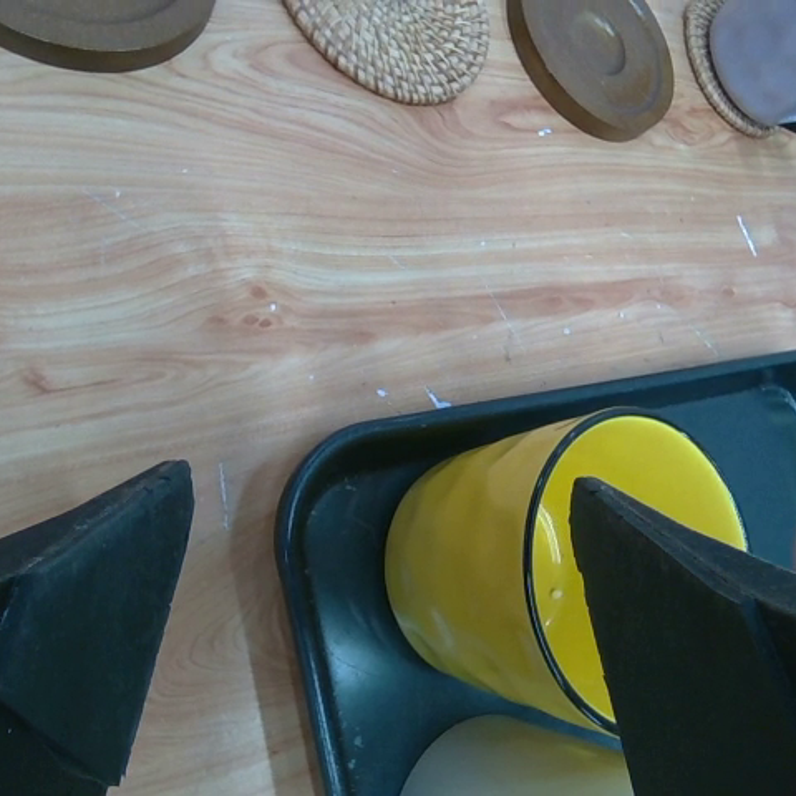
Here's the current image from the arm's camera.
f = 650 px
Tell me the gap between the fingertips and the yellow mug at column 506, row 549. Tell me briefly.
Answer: Straight-line range from the fingertips to the yellow mug at column 506, row 549: 0.044 meters.
